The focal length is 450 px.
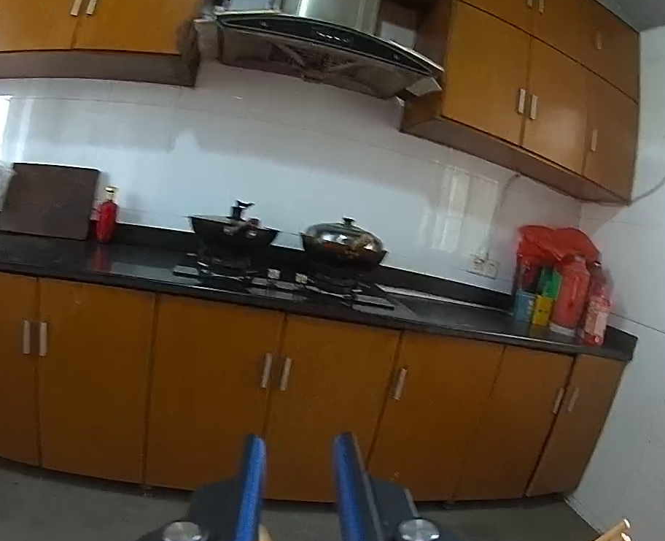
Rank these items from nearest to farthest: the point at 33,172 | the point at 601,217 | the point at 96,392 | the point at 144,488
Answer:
the point at 96,392, the point at 144,488, the point at 33,172, the point at 601,217

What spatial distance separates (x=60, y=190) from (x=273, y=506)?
1500mm

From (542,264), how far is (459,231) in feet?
1.46

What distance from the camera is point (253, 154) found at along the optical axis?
180.0 cm

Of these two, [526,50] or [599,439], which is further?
[599,439]

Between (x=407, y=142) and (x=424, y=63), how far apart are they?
52.7 centimetres

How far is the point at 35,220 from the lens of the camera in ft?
5.04

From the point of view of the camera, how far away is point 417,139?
1.96 metres

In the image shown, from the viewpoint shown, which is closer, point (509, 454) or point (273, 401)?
point (273, 401)

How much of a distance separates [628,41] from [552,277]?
1373 mm

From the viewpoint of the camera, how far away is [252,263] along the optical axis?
156.3cm

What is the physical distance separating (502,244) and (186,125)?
1.55 metres

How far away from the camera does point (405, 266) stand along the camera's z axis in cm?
201.2

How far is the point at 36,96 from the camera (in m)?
1.54

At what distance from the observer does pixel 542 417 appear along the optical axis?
1.63 metres

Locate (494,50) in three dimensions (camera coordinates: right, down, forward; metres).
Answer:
(0.662, -0.914, 1.589)

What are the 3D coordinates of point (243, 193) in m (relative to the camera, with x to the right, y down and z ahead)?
(-0.358, -0.324, 1.808)

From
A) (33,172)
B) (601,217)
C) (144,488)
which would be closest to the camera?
(144,488)

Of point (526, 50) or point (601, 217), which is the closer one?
point (526, 50)

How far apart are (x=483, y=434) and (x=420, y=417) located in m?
0.31

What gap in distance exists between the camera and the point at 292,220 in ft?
6.13

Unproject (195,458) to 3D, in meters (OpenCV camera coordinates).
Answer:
(-0.449, 0.608, 1.324)

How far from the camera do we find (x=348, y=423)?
1.43 m
